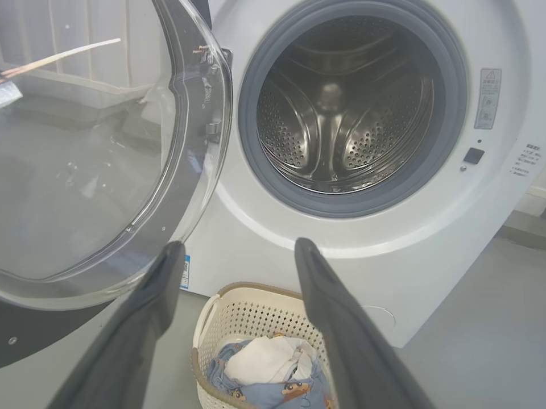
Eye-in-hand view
Prompt: Out of pixel (431, 342) and pixel (293, 324), which is closer in?
Response: Pixel (293, 324)

Prompt: Depth estimate for pixel (239, 195), please.
Response: 518 millimeters

Prompt: What is the depth separation between pixel (346, 186) and pixel (431, 371), the farther of the two?
Response: 89 millimeters

Prompt: What distance is pixel (197, 186) from the camera at?
Response: 322 millimeters

Prompt: How far away does pixel (360, 140) sit from the point where this was shot?
Response: 754 millimeters

Prompt: What is the true 3D distance from pixel (239, 195) to pixel (360, 140)?
Response: 405 millimeters

